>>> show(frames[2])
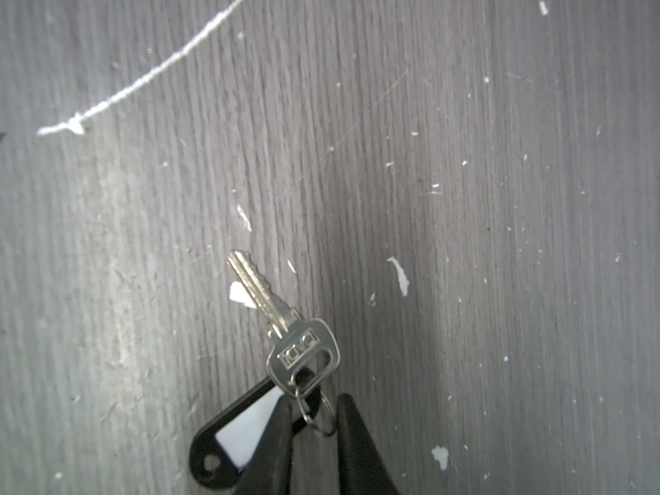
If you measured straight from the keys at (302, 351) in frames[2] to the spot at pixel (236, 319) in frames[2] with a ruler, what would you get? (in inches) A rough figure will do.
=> 1
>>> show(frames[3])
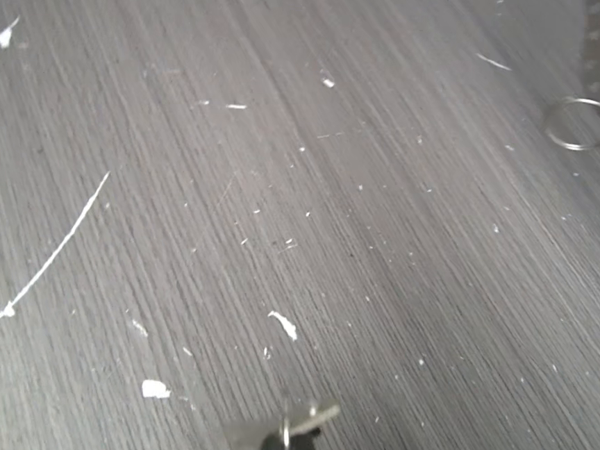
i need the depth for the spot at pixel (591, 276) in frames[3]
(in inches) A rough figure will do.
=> 10
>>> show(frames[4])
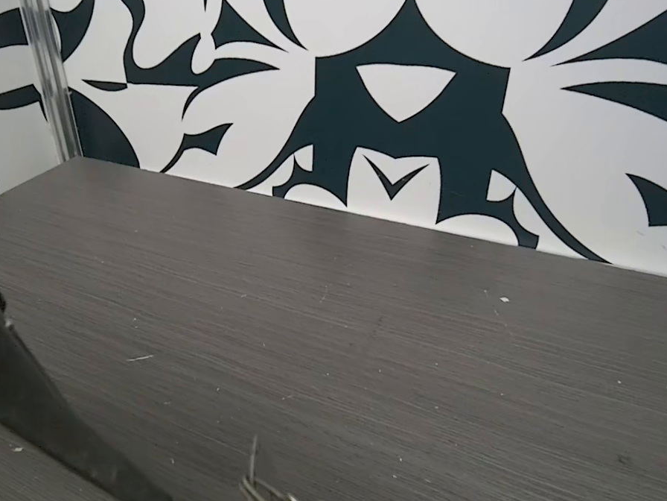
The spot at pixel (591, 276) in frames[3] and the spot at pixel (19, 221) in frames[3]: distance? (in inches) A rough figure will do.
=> 11
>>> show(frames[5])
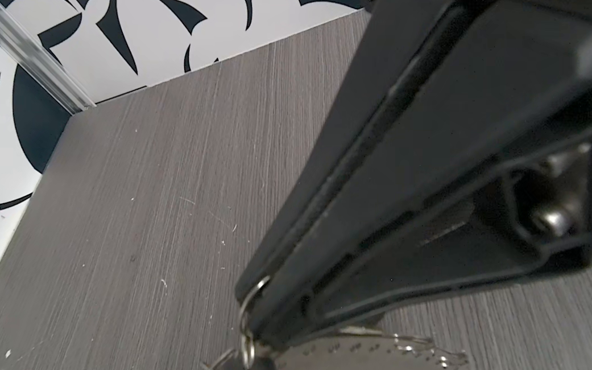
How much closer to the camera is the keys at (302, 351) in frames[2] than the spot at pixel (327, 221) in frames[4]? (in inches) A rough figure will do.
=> 22
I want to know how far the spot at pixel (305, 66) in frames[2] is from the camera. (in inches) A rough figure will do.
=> 4
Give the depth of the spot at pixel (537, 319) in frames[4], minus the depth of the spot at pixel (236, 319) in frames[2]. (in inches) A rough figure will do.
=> 16
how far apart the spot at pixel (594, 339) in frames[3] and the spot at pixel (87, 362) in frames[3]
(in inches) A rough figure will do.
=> 9
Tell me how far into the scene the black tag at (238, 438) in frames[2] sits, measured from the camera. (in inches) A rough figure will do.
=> 4
